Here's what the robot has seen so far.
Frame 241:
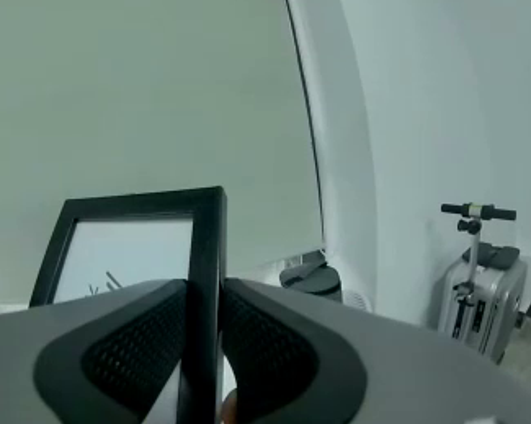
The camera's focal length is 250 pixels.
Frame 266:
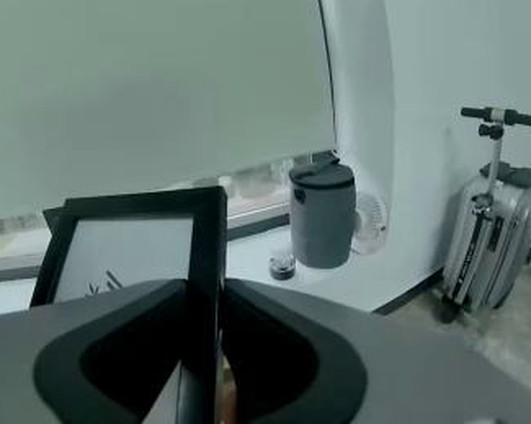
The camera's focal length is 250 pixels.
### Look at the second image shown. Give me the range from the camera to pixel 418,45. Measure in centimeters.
Pixel 418,45 appears at a camera distance of 54.5 cm.

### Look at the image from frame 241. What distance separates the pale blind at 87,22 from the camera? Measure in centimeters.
Seen from the camera, the pale blind at 87,22 lies at a depth of 42.6 cm.

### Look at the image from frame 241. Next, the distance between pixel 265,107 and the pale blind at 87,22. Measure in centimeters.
The actual distance between pixel 265,107 and the pale blind at 87,22 is close to 58.9 cm.

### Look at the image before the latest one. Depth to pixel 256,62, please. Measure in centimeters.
Pixel 256,62 sits 67.4 cm from the camera.

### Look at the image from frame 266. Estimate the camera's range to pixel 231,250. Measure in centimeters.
The distance between the lens and pixel 231,250 is 83.1 cm.

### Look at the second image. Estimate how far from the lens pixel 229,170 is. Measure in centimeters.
Relative to the camera, pixel 229,170 sits at a depth of 66.2 cm.

